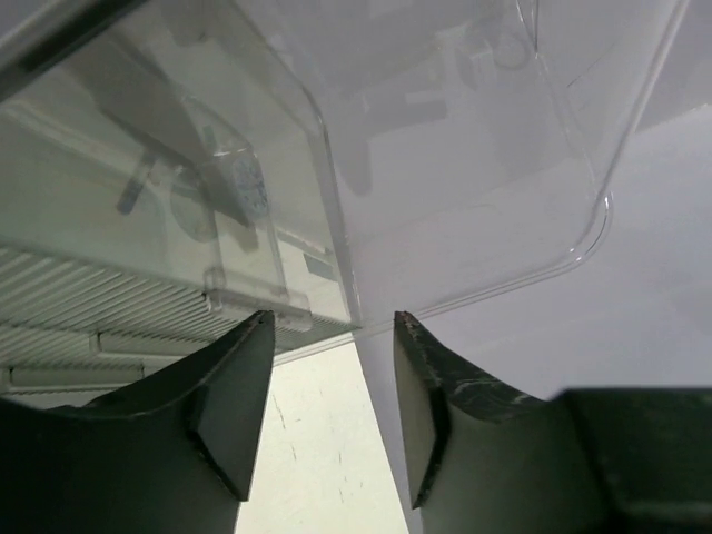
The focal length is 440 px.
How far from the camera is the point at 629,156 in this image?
25.71 inches

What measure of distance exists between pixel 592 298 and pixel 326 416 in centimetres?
43.1

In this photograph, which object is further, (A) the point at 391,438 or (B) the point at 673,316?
(A) the point at 391,438

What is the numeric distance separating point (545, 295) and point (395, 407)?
0.990 feet

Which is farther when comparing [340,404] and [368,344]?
[368,344]

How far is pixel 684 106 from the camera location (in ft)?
2.02

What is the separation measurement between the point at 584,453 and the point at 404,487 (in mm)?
753

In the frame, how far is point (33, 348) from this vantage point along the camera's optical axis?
0.545ft

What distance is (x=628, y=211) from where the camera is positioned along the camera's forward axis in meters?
0.65

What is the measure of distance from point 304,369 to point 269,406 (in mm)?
102

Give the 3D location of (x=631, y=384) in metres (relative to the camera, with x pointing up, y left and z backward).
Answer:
(-0.161, -0.404, -0.615)

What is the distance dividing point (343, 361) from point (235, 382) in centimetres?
56.7

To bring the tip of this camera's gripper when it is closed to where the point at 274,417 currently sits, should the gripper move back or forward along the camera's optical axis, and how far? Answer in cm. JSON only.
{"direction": "forward", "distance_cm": 29.2}

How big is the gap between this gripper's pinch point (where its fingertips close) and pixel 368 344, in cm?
63.1

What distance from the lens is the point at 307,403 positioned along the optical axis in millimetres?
513

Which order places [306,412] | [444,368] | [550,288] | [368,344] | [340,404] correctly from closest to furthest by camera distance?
[444,368], [306,412], [340,404], [550,288], [368,344]

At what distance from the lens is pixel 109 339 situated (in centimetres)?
17.4

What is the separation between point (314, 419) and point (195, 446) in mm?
460

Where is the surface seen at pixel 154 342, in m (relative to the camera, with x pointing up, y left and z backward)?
(-0.033, 0.089, -0.201)

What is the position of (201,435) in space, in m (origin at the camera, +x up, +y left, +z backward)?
(-0.030, 0.027, -0.079)

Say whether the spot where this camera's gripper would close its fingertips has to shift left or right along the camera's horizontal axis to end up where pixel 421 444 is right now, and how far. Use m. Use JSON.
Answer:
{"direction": "right", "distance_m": 0.020}

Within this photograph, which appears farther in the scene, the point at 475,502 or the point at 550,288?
the point at 550,288

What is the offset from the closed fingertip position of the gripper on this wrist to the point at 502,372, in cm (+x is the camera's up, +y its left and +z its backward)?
(-14.1, -24.8, -53.3)

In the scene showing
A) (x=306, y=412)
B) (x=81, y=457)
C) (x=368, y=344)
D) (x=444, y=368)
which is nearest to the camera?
(x=81, y=457)

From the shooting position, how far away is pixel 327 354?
613mm

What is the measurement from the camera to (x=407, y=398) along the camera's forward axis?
109 millimetres

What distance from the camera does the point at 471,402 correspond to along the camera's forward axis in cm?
7.2
